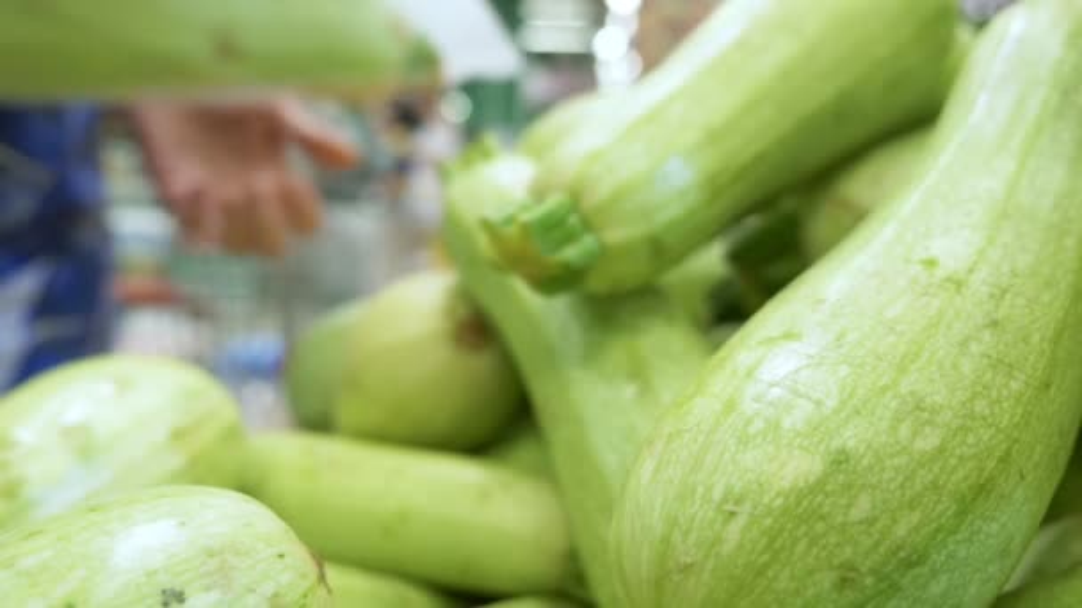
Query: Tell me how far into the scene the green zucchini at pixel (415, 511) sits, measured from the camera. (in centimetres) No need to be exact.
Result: About 60 cm.
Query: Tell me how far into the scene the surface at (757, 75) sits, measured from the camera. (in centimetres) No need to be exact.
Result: About 58 cm.
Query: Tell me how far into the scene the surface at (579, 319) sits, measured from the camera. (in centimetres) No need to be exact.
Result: About 59 cm.
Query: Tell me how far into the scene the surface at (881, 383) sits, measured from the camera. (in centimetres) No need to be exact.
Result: About 49 cm.
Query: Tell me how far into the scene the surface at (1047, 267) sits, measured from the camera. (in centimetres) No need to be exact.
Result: About 51 cm.
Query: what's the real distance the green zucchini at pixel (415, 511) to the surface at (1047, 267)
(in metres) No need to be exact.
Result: roughly 0.27 m
